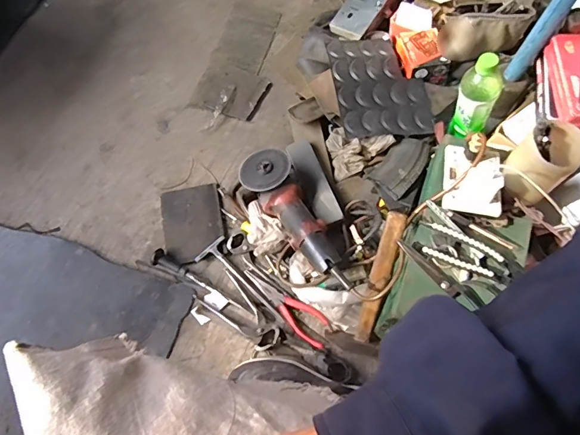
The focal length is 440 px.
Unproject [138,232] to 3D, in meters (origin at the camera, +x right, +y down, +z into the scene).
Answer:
(-0.273, 0.026, 0.797)

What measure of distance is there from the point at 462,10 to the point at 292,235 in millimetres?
539

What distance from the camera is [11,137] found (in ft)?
2.762

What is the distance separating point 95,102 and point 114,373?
662mm

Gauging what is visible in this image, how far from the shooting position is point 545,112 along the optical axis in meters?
0.713

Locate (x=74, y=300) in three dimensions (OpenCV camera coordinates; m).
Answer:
(-0.366, 0.141, 0.750)

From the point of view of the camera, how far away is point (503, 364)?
0.247 m

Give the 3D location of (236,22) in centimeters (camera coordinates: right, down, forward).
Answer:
(-12.0, -43.8, 98.8)

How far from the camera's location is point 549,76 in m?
0.711

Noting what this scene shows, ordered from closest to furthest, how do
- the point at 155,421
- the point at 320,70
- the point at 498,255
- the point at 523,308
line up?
the point at 523,308 → the point at 155,421 → the point at 498,255 → the point at 320,70

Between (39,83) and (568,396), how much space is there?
0.997 metres

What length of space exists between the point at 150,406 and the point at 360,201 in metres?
0.525

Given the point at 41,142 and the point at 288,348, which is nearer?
the point at 288,348

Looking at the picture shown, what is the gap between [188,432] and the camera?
330mm

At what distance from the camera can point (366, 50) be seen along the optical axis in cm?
89.1

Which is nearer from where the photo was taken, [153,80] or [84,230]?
[84,230]

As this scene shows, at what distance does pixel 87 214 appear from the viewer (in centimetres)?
80.7

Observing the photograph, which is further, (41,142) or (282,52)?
(282,52)

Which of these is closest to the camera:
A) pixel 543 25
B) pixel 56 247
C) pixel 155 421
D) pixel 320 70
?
pixel 155 421

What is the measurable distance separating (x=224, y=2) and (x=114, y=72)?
0.989 feet

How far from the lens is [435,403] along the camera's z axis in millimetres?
248

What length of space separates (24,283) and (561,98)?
918mm

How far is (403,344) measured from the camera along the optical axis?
11.41 inches
